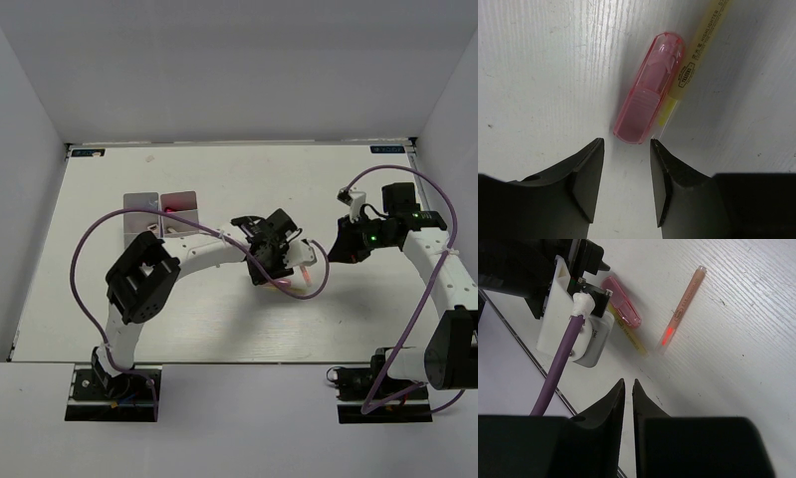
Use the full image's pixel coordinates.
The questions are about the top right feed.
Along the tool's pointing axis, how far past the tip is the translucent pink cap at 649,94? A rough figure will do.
2 cm
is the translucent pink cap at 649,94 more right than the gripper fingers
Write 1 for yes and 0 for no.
1
